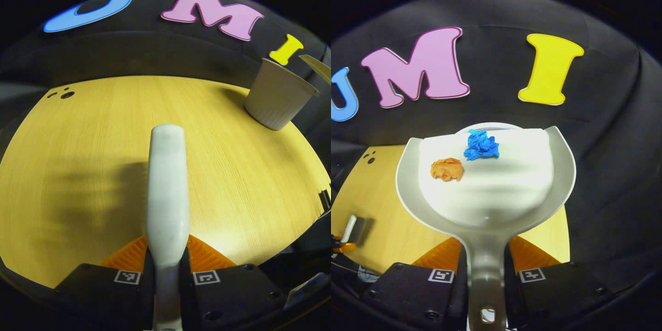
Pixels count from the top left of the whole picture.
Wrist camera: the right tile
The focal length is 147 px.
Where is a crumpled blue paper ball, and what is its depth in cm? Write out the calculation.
Location: (481, 145)
Endpoints: (467, 145), (498, 145)
Size in pixels = 498 - 467 = 31 px
Physical size: about 4.0 cm
Distance = focal length * physical size / size in pixels = 147 * 4.0 / 31 = 19.0 cm
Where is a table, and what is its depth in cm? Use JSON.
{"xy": [382, 197], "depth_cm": 45.4}
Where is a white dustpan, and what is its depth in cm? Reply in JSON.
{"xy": [511, 184], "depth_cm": 16.8}
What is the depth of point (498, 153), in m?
0.181
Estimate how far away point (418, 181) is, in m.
0.175
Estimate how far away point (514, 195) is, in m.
0.161
